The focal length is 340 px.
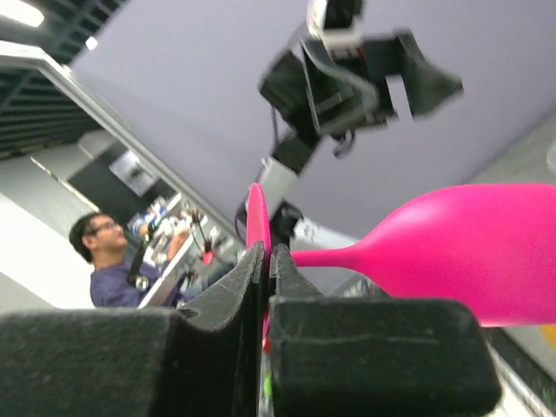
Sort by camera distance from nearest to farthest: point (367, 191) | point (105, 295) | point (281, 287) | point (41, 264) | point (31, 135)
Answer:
point (281, 287), point (367, 191), point (105, 295), point (41, 264), point (31, 135)

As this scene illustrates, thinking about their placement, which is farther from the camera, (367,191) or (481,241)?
(367,191)

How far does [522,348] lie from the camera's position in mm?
526

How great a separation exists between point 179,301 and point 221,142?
0.570 m

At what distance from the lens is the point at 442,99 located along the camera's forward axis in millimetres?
332

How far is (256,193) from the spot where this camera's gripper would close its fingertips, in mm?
37

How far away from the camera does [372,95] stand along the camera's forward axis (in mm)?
292

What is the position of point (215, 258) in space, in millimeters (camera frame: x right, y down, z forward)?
(-215, 164, 1068)

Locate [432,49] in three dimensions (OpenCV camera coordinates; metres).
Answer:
(0.353, -0.373, 0.808)

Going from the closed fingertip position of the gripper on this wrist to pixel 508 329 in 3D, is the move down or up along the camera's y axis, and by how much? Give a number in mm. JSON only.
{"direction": "down", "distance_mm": 189}

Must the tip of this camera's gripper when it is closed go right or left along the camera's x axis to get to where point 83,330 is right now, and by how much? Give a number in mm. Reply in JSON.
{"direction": "left", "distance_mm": 16}

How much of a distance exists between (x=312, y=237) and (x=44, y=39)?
3.110 meters

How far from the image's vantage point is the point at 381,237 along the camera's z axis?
0.591 feet

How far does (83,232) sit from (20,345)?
4.618 ft

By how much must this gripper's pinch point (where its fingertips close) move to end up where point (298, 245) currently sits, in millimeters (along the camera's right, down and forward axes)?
(31, 63, 547)

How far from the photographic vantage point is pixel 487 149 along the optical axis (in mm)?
906

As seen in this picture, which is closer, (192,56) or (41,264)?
(192,56)

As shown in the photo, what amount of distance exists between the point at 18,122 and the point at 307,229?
4.381 meters

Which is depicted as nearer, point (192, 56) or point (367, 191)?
point (192, 56)

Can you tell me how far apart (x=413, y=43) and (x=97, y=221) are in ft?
4.079

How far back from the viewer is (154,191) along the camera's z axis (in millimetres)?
1005

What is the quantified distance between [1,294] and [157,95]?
3.433 m

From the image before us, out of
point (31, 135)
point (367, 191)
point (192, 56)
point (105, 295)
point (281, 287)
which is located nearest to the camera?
point (281, 287)

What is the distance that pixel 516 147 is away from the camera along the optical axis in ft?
2.808

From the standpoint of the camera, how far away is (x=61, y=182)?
166.94 inches

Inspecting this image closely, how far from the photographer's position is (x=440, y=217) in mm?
173

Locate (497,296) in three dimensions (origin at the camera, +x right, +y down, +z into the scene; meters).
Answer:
(0.101, 0.043, 0.161)
